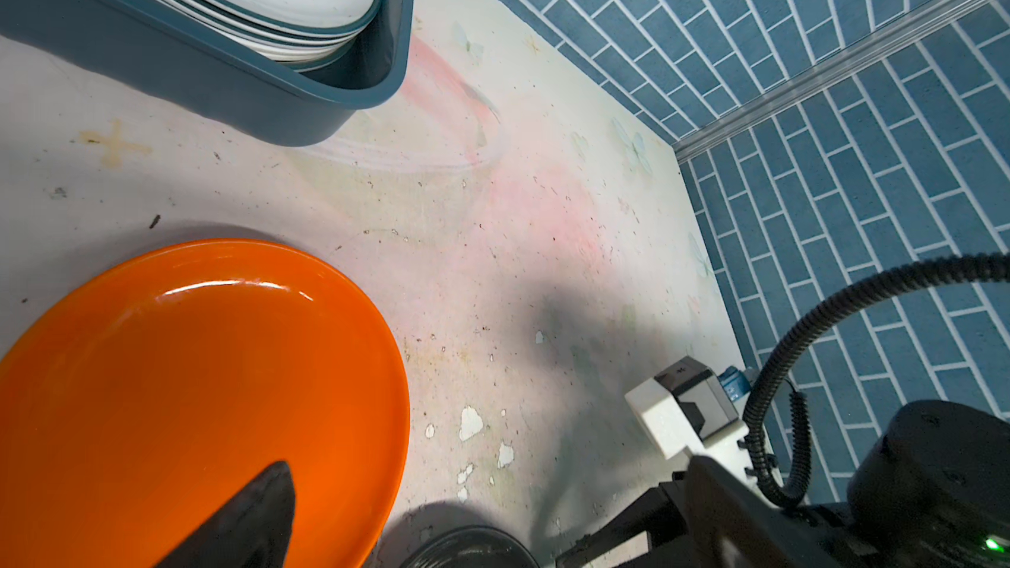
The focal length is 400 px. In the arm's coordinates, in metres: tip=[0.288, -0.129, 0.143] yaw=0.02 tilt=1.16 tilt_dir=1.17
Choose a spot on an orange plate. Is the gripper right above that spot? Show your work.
Orange plate: pixel (215, 361)
Going straight down, the gripper lands at: (278, 489)
Error right in the picture ≈ -0.039 m
Error up in the picture ≈ 0.045 m
Picture right, in the arm's axes = (cos(yaw), sin(yaw)) = (cos(0.02), sin(0.02)) = (1.000, 0.020)
Picture up, in the arm's axes = (-sin(yaw), cos(yaw)) = (-0.020, 1.000)
Move = error right × picture right + error up × picture up = -0.039 × (1.000, 0.020) + 0.045 × (-0.020, 1.000) = (-0.040, 0.044) m
Goal = tip + move = (0.288, -0.129) + (-0.040, 0.044) = (0.248, -0.085) m
Length of the move = √((-0.040)² + 0.044²) = 0.059 m
Lined up (within 0.02 m)? 0.059 ≥ 0.02, so no
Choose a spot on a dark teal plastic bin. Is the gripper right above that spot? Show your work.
Dark teal plastic bin: pixel (192, 59)
Going straight down, the gripper lands at: (278, 489)
Error right in the picture ≈ -0.087 m
Error up in the picture ≈ 0.140 m
Picture right, in the arm's axes = (cos(yaw), sin(yaw)) = (cos(0.02), sin(0.02)) = (1.000, 0.020)
Picture up, in the arm's axes = (-sin(yaw), cos(yaw)) = (-0.020, 1.000)
Move = error right × picture right + error up × picture up = -0.087 × (1.000, 0.020) + 0.140 × (-0.020, 1.000) = (-0.090, 0.138) m
Goal = tip + move = (0.288, -0.129) + (-0.090, 0.138) = (0.198, 0.009) m
Length of the move = √((-0.090)² + 0.138²) = 0.165 m
Lined up (within 0.02 m)? 0.165 ≥ 0.02, so no
